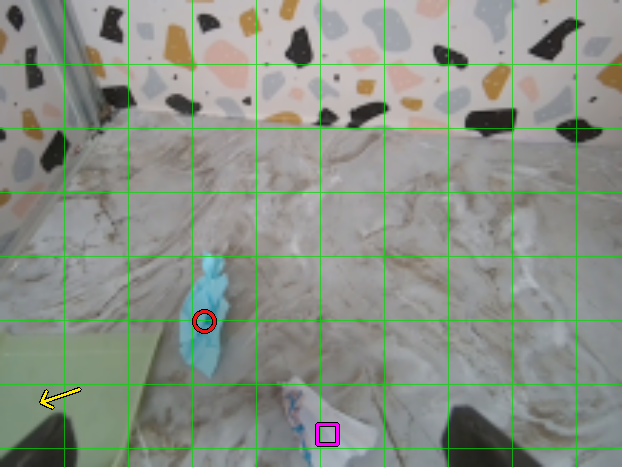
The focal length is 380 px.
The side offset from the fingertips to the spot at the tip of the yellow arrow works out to 155 mm left.
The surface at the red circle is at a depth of 298 mm.
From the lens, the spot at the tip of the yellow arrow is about 275 mm away.
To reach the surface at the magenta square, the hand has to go right.
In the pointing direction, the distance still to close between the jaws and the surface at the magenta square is 100 mm.
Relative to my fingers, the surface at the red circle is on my left.
